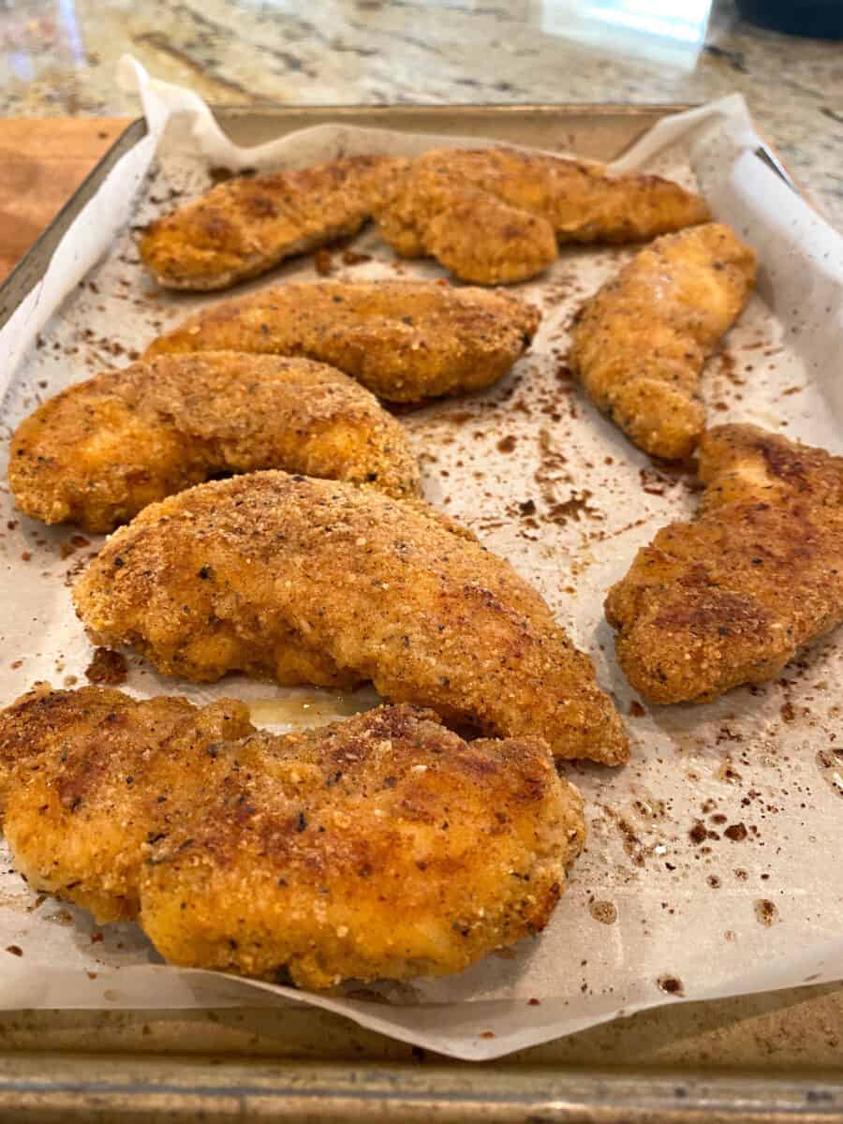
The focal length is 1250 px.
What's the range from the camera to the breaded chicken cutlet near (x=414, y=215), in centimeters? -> 41.4
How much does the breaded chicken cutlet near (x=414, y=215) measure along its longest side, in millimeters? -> 185
